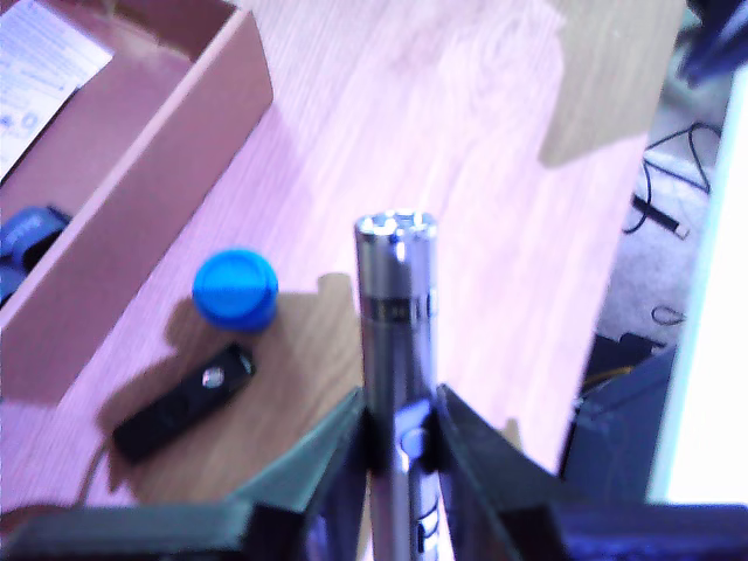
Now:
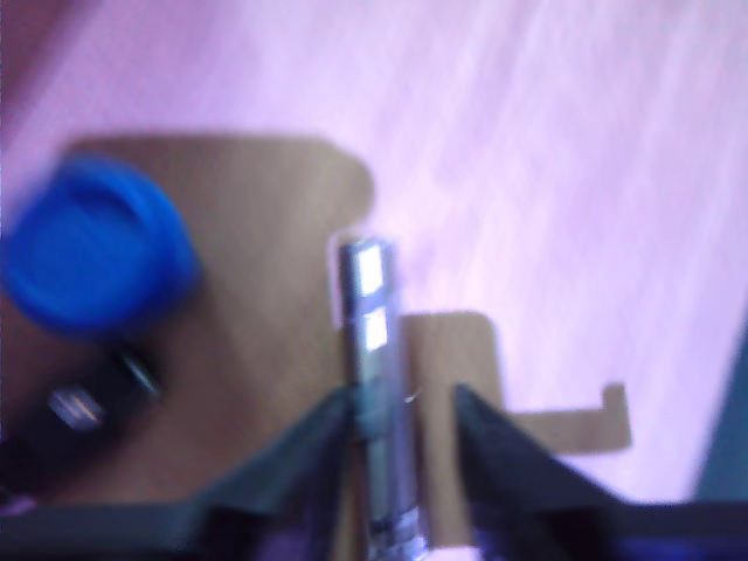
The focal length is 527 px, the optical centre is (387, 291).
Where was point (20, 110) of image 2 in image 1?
[188, 225]
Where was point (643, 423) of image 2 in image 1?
[530, 406]
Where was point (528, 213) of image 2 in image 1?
[462, 283]
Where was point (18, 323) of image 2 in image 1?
[177, 336]
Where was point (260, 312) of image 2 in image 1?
[308, 334]
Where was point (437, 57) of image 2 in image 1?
[412, 200]
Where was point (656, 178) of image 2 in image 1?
[536, 265]
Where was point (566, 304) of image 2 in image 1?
[484, 335]
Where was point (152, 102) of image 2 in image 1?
[257, 222]
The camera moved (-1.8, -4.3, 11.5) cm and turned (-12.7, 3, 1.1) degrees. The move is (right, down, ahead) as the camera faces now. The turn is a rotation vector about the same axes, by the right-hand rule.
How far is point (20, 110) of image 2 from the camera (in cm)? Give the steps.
In image 1: (188, 225)
Lens distortion: small
Corrected for the turn = (188, 225) rotated by (12.7, -3, -1.1) degrees = (141, 102)
Shift in x = 141 - 20 = 121 px
Pixels from centre = 141 - 387 = -246 px
Depth = (focal length * move right - pixels from centre * move ahead) / shift = (527 * (-1.8) - (-246) * 11.5) / 121 = (-948.6 - (-2829)) / 121 = 1880.4 / 121 = 15.5 cm
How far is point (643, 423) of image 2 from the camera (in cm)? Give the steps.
In image 1: (530, 406)
Lens distortion: small
Corrected for the turn = (530, 406) rotated by (12.7, -3, -1.1) degrees = (499, 284)
Shift in x = 499 - 643 = -144 px
Pixels from centre = 499 - 387 = 112 px
Depth = (focal length * move right - pixels from centre * move ahead) / shift = (527 * (-1.8) - 112 * 11.5) / (-144) = (-948.6 - 1288) / (-144) = -2236.6 / (-144) = 15.5 cm
